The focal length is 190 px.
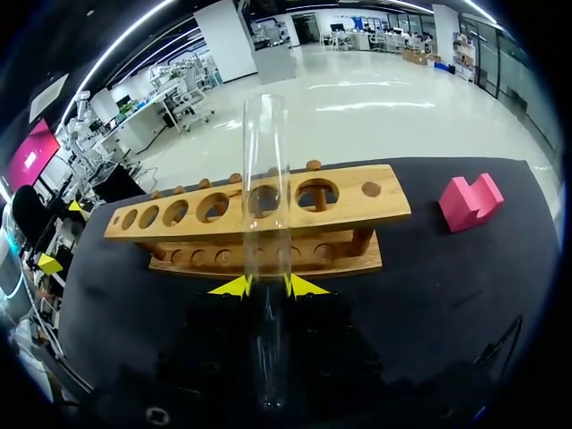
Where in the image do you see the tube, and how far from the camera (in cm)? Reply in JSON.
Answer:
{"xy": [264, 222], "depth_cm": 8.4}

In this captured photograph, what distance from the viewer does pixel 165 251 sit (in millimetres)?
184

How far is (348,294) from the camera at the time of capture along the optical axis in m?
0.13

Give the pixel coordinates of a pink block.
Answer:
(472,202)

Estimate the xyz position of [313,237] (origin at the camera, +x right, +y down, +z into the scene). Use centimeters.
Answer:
(3.2, 2.4, 15.4)

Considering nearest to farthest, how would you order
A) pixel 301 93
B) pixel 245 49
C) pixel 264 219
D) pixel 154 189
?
pixel 264 219 < pixel 154 189 < pixel 301 93 < pixel 245 49

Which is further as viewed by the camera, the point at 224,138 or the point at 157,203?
the point at 224,138

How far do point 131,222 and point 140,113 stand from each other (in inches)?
150.52

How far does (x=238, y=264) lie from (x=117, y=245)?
0.25m

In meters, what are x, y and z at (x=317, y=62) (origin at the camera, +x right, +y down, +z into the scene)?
(1.022, -3.473, 3.405)

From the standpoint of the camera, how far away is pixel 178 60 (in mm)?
3889

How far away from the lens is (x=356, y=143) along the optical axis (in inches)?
58.09

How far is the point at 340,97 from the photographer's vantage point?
207.7 centimetres

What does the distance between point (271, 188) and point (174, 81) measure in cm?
447.0

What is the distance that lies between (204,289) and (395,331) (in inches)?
6.78

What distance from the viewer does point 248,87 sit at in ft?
10.62

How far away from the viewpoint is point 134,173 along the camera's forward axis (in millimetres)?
2299

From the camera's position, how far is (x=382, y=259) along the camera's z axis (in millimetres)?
138

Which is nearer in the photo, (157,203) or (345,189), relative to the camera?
(345,189)
